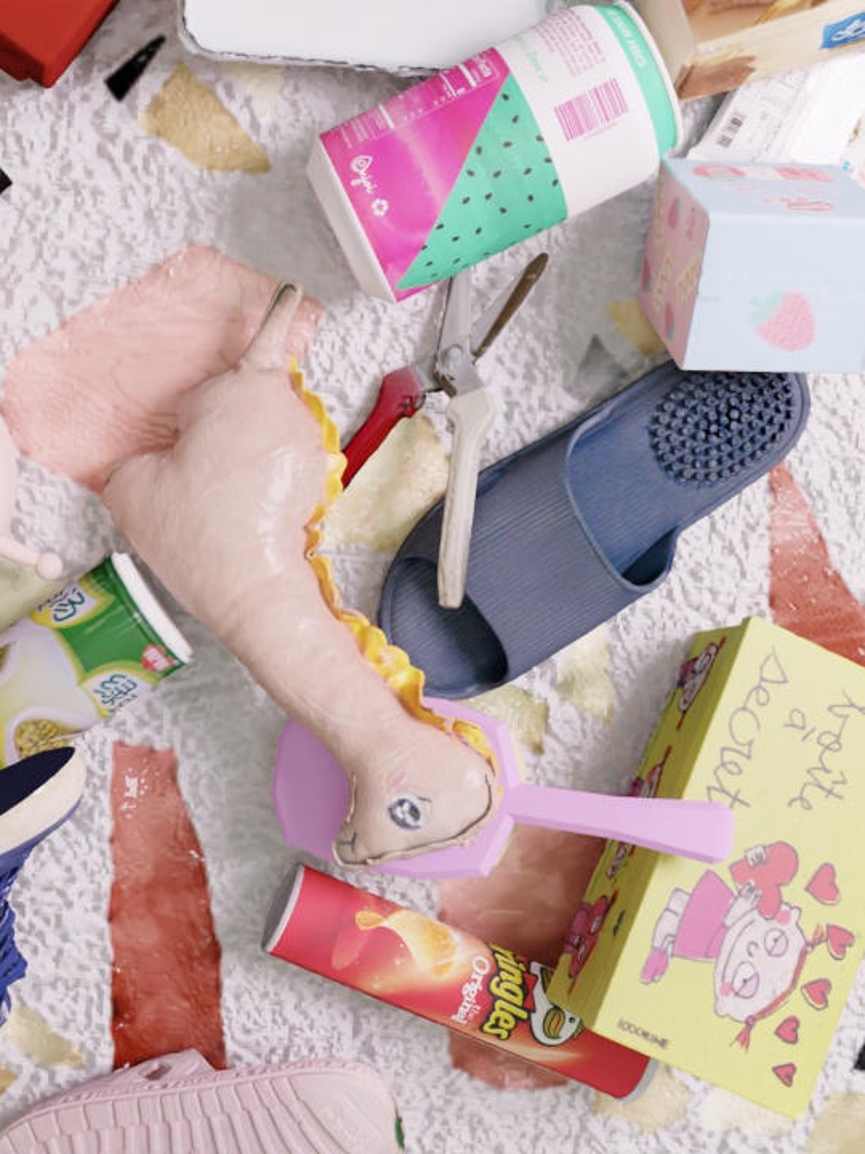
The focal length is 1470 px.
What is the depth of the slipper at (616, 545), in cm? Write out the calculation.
Edges: (392, 641), (804, 376)
Actual span across the view ≈ 24.7 cm
Span in pixels = sqrt((804 - 392)^2 + (641 - 376)^2) = 490 px
Depth = focal length * actual span / span in pixels = 1470 * 24.7 / 490 = 74.1 cm
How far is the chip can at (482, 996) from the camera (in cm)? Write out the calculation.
Edges: (274, 903), (654, 1064)
Actual span across the view ≈ 22.0 cm
Span in pixels = sqrt((654 - 274)^2 + (1064 - 903)^2) = 413 px
Depth = focal length * actual span / span in pixels = 1470 * 22.0 / 413 = 78.3 cm
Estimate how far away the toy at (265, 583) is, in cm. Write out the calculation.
Edges: (268, 302), (477, 833)
Actual span across the view ≈ 27.7 cm
Span in pixels = sqrt((477 - 268)^2 + (833 - 302)^2) = 571 px
Depth = focal length * actual span / span in pixels = 1470 * 27.7 / 571 = 71.3 cm
